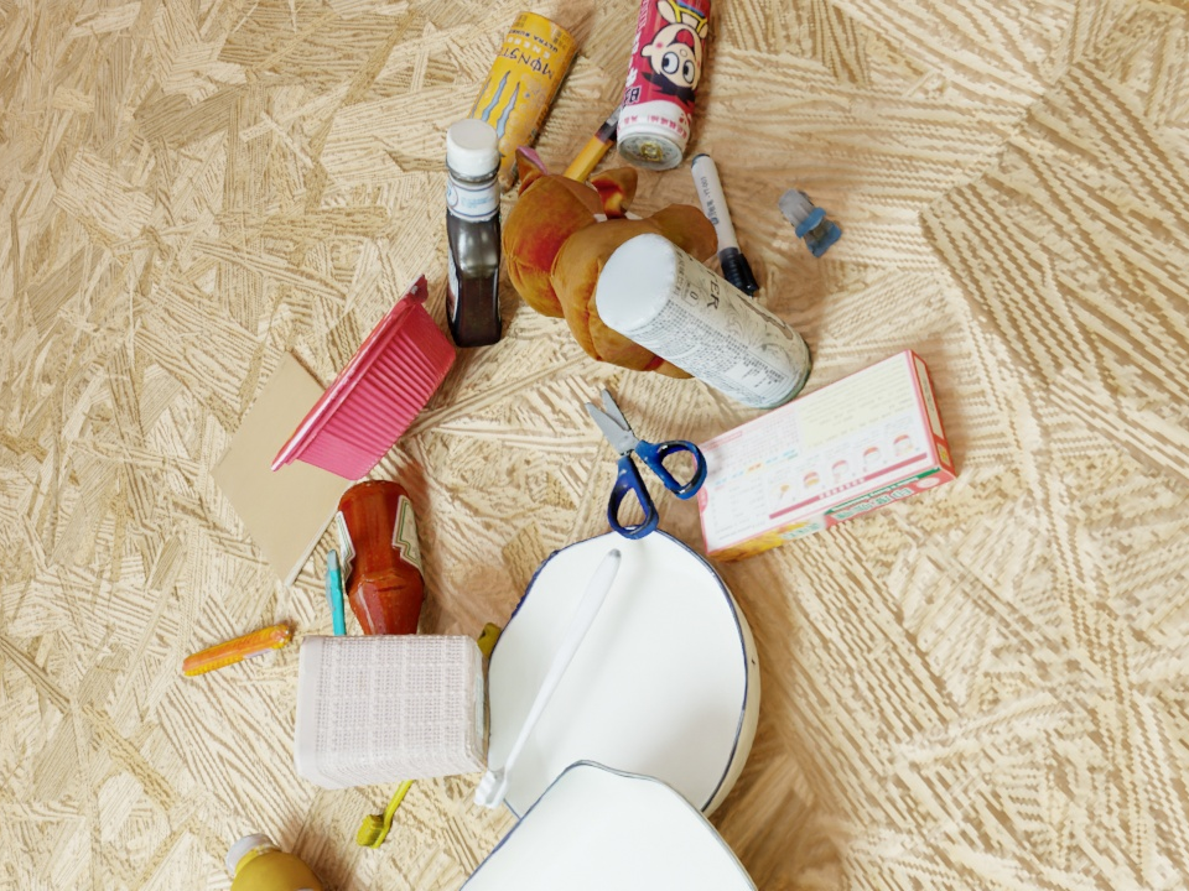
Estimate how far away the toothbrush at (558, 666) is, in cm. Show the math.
Opposite edges: (614, 549), (484, 807)
True size across the line of sight ≈ 17.8 cm
Apparent size = √((614 − 484)² + (807 − 549)²) = 289 px
Focal length ≈ 1140 px
Depth = focal length × true size ÷ apparent size = 1140 × 17.8 ÷ 289 = 70.2 cm
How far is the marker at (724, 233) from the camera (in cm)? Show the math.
Opposite edges: (696, 155), (746, 294)
True size across the line of sight ≈ 10.2 cm
Apparent size = √((746 − 696)² + (294 − 155)²) = 148 px
Depth = focal length × true size ÷ apparent size = 1140 × 10.2 ÷ 148 = 78.6 cm
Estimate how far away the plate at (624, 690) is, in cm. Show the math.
Opposite edges: (657, 530), (657, 779)
True size across the line of sight ≈ 15.4 cm
Apparent size = 779 − 530 = 249 px
Depth = focal length × true size ÷ apparent size = 1140 × 15.4 ÷ 249 = 70.5 cm
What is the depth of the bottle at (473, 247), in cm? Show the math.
Opposite edges: (472, 118), (475, 347)
True size across the line of sight ≈ 17.1 cm
Apparent size = √((475 − 472)² + (347 − 118)²) = 229 px
Depth = focal length × true size ÷ apparent size = 1140 × 17.1 ÷ 229 = 85.1 cm
